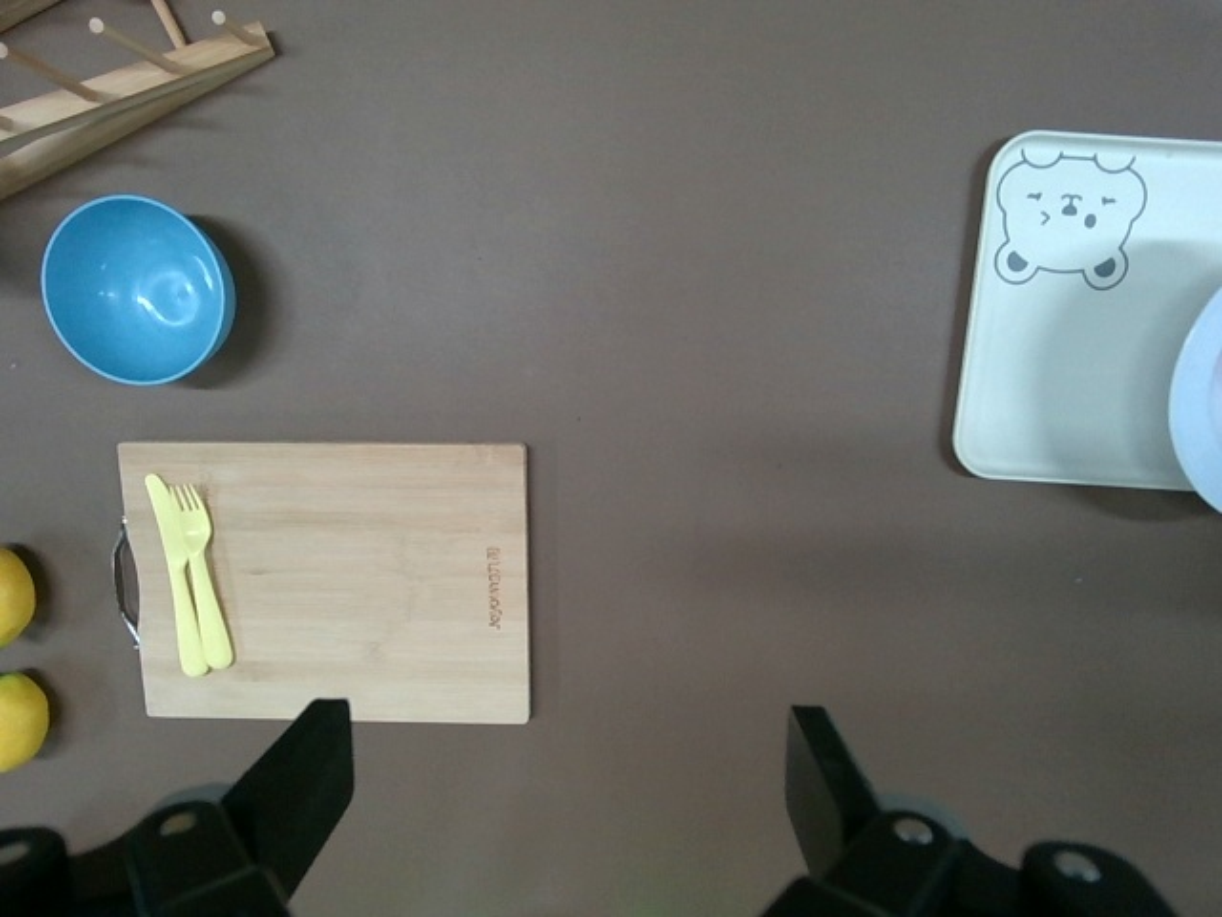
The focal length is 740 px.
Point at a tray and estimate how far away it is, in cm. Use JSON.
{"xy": [1100, 228], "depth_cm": 57.2}
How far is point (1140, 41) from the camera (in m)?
0.553
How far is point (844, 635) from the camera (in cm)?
62.8
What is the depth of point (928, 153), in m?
0.566
